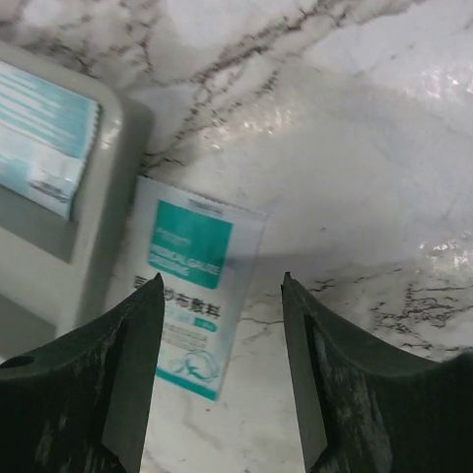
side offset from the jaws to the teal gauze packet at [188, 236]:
Left by 0.6 inches.
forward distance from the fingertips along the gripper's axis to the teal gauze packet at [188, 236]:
1.2 inches.
